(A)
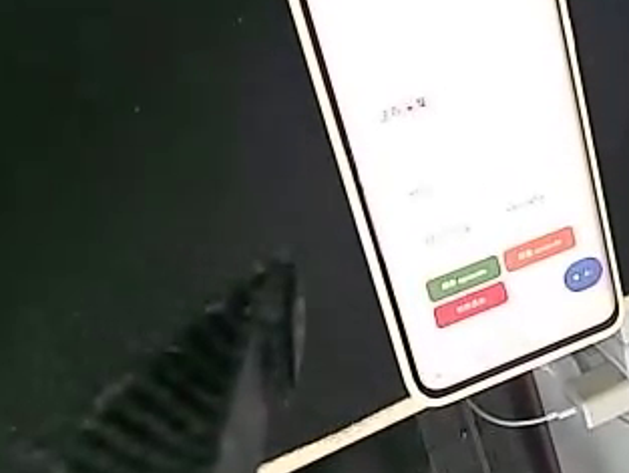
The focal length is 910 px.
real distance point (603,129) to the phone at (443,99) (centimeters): 6.0
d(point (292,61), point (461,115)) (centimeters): 5.2
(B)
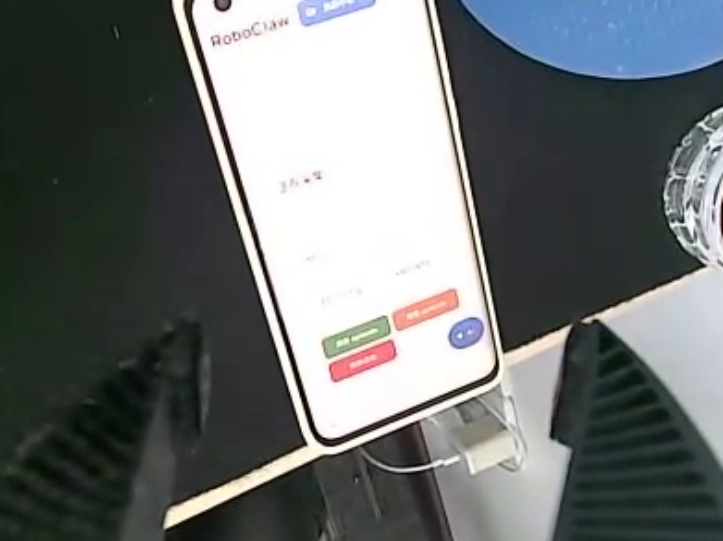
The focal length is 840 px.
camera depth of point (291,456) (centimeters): 29.3
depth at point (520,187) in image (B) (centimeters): 30.0
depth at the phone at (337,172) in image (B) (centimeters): 26.3
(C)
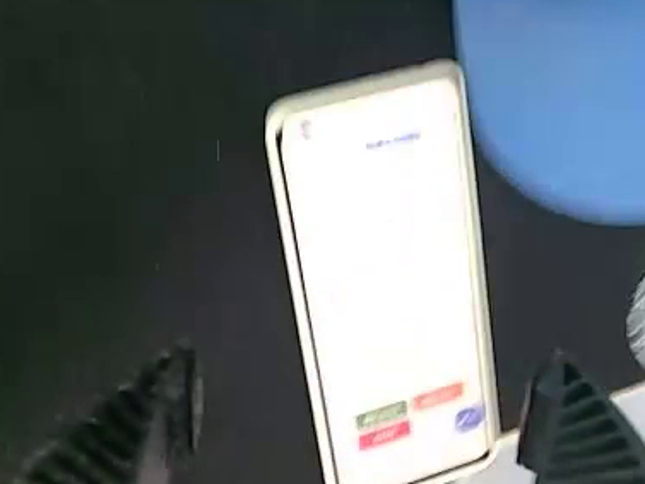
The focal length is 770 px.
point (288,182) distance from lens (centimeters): 28.5
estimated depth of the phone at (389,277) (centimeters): 30.7
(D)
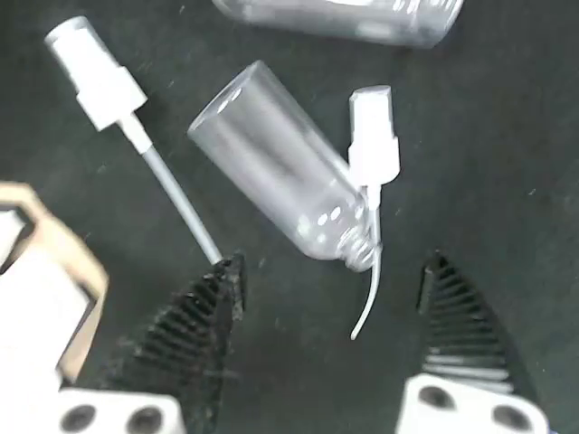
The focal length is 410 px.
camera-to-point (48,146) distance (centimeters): 19.7
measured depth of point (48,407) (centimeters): 7.3
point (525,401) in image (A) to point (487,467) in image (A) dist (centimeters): 13.5
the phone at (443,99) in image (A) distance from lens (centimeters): 25.9
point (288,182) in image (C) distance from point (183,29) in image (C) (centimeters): 6.4
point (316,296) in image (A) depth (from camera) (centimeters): 27.7
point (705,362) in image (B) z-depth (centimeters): 52.6
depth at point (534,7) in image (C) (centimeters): 28.2
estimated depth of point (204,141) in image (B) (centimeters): 24.8
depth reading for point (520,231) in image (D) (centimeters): 24.3
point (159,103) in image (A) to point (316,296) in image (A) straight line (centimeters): 7.4
